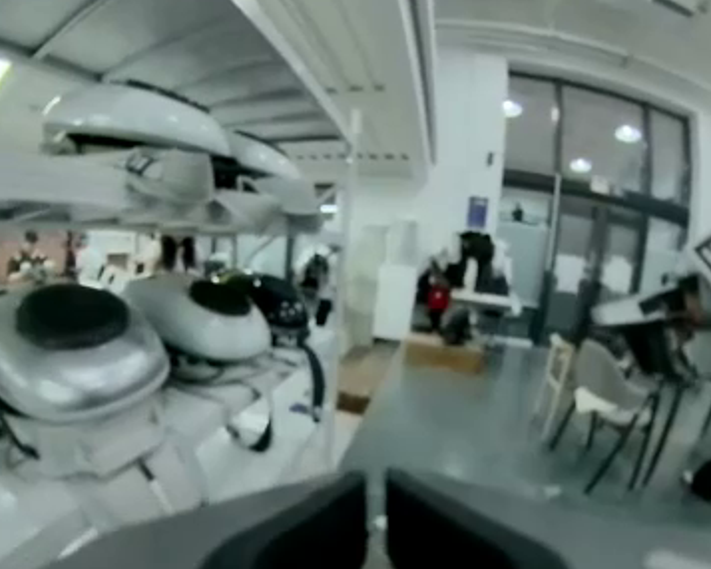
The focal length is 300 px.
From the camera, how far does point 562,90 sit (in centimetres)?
389.4

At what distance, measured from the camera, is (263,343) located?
755 millimetres

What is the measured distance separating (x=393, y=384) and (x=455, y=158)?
3378 millimetres

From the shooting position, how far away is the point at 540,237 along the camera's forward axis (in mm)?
4121

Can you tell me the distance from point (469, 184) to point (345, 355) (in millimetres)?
2977

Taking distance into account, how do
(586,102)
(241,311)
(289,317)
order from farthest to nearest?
(586,102) > (289,317) > (241,311)

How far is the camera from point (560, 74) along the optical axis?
3748mm

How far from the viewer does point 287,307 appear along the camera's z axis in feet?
3.45

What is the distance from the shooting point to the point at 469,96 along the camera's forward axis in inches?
157.76

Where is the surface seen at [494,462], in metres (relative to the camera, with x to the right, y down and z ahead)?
(0.821, 1.034, 1.459)

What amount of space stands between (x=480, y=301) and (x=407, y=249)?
130.9cm

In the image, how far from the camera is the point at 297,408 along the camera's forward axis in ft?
4.10

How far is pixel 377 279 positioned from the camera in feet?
13.61

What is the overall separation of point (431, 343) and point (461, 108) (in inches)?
137.11

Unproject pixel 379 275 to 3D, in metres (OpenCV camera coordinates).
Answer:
(0.327, -0.127, 4.124)

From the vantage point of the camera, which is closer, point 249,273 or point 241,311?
point 241,311

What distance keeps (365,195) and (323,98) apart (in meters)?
3.66

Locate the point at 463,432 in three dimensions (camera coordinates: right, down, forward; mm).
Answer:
(730, 997, 1795)

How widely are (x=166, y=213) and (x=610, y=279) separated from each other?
5.52 m

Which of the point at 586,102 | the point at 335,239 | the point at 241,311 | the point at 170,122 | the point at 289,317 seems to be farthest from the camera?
the point at 586,102

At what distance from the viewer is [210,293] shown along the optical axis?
73.5 centimetres

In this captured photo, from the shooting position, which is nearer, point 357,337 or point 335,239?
point 335,239
